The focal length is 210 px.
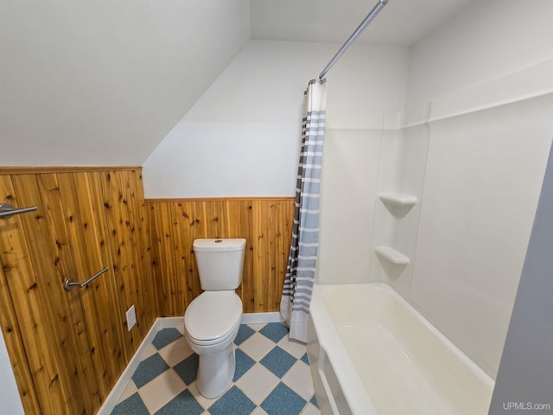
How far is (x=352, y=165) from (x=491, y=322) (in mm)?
1212

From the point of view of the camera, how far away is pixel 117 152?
4.12 ft

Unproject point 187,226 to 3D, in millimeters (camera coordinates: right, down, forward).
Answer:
(-722, 157, 1726)

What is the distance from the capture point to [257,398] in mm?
1309

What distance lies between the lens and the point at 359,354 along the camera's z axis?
153 centimetres

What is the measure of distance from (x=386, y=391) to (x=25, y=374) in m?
1.74

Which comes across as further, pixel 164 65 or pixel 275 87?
pixel 275 87

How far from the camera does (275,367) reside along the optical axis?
151 cm

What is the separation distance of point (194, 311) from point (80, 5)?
4.87ft

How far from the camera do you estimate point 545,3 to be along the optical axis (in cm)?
88

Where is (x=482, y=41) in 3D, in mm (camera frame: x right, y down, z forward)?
(1074, -867, 1114)

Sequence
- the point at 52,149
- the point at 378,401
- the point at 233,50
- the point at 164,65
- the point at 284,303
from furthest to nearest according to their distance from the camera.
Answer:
the point at 284,303 → the point at 233,50 → the point at 378,401 → the point at 164,65 → the point at 52,149

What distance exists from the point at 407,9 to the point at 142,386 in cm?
281

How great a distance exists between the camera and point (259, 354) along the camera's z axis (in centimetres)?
161

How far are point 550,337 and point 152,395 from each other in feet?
5.98

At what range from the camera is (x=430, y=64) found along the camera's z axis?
1.45m

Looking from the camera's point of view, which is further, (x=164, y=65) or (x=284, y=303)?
(x=284, y=303)

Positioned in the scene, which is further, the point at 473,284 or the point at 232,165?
the point at 232,165

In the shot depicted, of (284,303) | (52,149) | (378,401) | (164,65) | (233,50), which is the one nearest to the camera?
(52,149)

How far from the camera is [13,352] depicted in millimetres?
756

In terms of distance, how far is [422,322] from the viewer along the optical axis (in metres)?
1.45

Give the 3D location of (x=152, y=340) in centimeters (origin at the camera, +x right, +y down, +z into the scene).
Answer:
(-101, 108, 174)

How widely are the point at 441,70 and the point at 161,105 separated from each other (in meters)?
1.75
